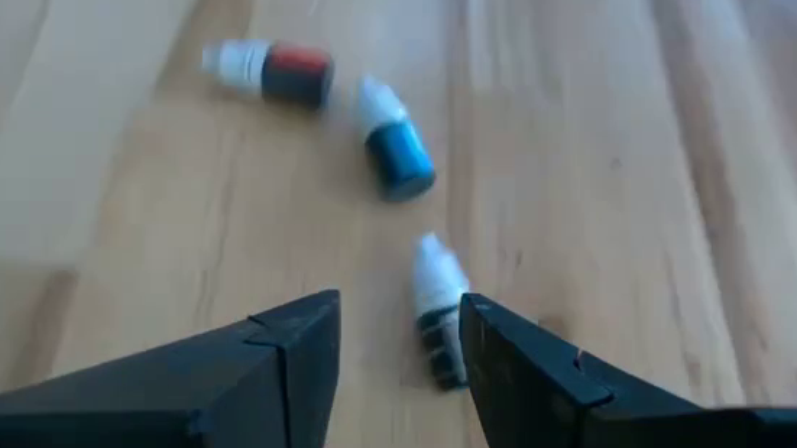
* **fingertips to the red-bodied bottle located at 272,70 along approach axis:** 8.2 centimetres
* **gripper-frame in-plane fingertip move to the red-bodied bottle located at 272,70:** 4.3 centimetres to the left, 5.1 centimetres up
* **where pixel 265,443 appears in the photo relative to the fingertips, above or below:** below
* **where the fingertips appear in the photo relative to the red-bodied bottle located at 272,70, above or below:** below
